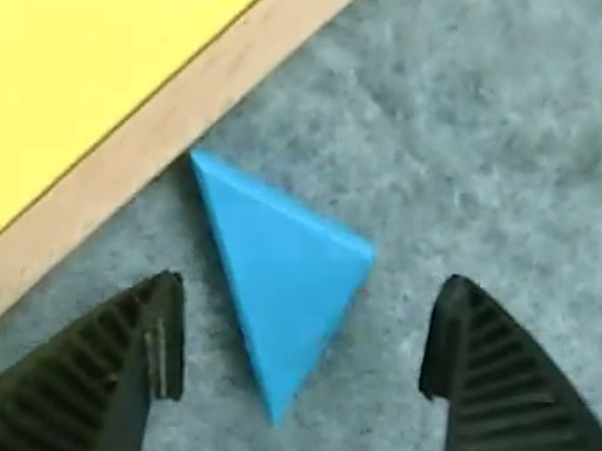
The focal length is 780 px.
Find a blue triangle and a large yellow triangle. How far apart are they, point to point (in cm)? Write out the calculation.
Blue triangle: at (294, 265), depth: about 12.5 cm
Large yellow triangle: at (35, 7), depth: about 11.4 cm
Offset in the image plane: about 5.5 cm
Depth offset = 12.5 - 11.4 = 1.1 cm
Total distance = sqrt(offset in the image plane^2 + depth offset^2) = sqrt(5.5^2 + 1.1^2) = 5.6 cm
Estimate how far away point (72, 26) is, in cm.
11.5
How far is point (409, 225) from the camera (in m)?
0.135
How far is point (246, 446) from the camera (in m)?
0.139
